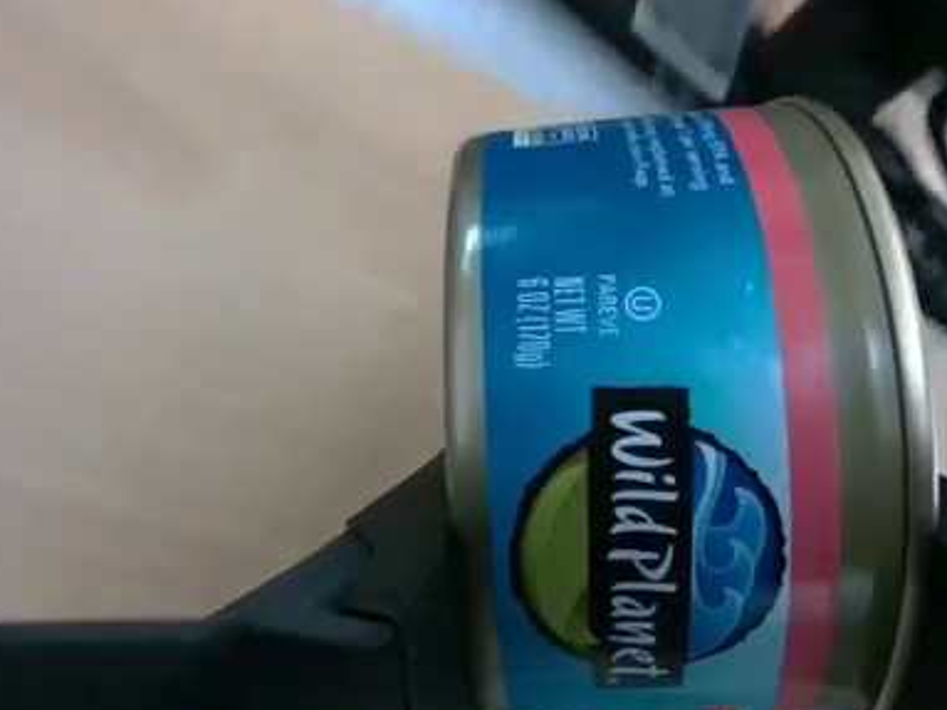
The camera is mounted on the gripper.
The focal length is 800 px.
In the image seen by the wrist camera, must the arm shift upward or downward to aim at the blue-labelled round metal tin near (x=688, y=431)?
Go up.

